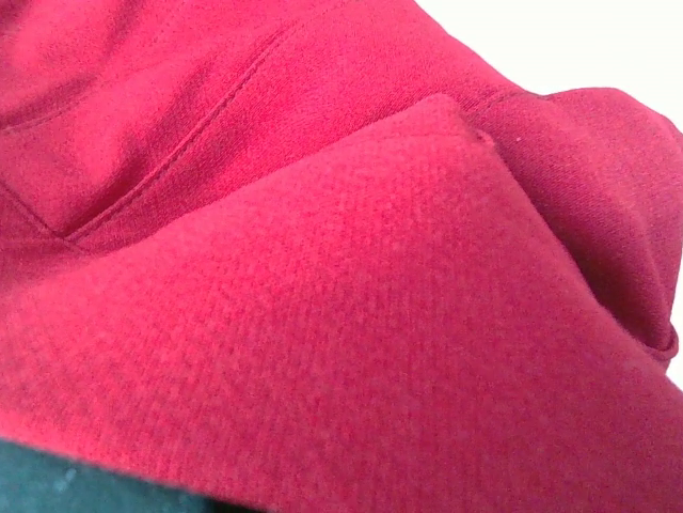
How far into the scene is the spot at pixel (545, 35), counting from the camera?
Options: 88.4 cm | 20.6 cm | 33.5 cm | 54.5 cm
33.5 cm
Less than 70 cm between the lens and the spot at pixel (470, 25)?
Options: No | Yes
Yes
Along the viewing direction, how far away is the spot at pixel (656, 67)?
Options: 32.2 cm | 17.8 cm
32.2 cm
